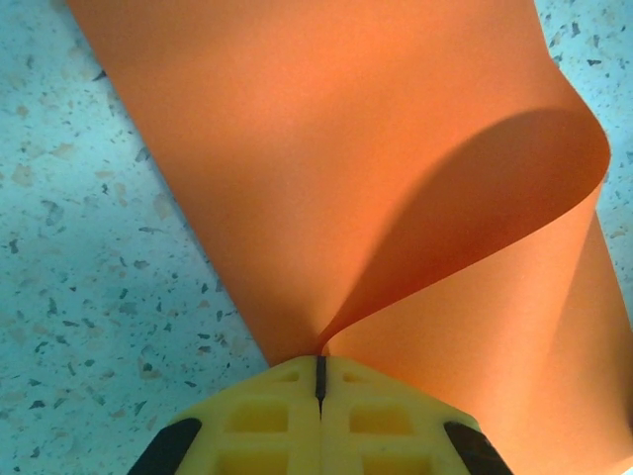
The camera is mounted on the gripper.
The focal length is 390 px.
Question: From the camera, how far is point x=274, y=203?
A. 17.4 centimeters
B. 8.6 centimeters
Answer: B

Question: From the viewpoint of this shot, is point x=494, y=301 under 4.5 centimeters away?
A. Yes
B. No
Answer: B

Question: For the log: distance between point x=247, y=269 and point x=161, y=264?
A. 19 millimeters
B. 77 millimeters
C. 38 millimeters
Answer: A

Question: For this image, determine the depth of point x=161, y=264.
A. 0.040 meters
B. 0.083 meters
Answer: B

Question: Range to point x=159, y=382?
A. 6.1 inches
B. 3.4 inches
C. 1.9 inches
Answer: B

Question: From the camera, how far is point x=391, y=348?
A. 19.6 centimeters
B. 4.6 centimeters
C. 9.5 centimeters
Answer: C

